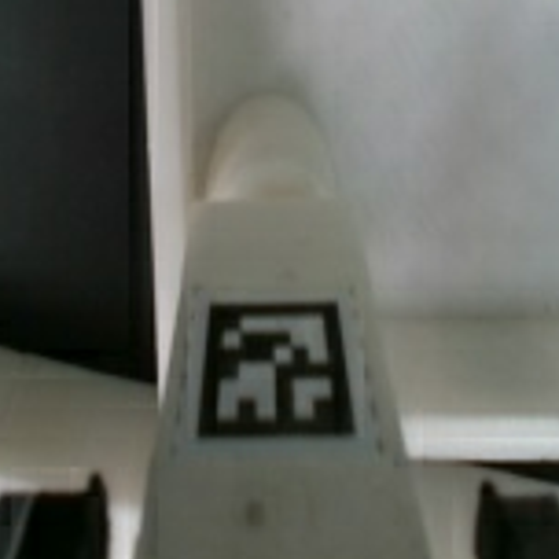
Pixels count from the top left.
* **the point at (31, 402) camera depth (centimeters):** 15
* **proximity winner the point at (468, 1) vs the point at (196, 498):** point at (196, 498)
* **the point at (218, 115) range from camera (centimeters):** 14
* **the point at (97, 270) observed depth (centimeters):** 15
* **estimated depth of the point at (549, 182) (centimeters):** 15
